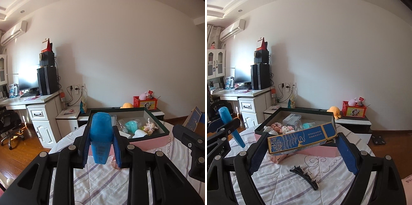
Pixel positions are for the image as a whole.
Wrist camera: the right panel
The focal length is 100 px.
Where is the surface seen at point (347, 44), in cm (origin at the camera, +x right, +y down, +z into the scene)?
(57.8, -86.8, 119.3)

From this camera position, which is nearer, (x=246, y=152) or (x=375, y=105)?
(x=246, y=152)

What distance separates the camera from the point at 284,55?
4.467ft

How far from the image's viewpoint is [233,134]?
0.125 metres

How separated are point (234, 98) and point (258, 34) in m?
1.253

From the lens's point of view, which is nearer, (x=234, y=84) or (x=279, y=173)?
(x=279, y=173)

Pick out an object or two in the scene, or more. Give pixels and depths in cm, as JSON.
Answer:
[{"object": "blue carton", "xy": [302, 140], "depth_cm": 9.2}, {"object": "black hair clip", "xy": [305, 177], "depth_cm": 18.7}]

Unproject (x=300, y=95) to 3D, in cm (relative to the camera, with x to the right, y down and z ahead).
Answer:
(-14.5, -11.1, 150.1)

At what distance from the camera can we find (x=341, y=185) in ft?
0.539

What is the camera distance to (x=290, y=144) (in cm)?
8.9

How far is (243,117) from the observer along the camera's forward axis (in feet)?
3.744

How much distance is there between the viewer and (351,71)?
129.5 cm

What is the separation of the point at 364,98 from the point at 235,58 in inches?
102.93

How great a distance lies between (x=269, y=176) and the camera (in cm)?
18.3

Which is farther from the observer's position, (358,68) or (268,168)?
(358,68)

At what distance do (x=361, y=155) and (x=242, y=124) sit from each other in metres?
2.135

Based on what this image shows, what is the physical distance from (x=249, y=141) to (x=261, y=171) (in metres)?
0.151

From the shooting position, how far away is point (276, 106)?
1.392 meters
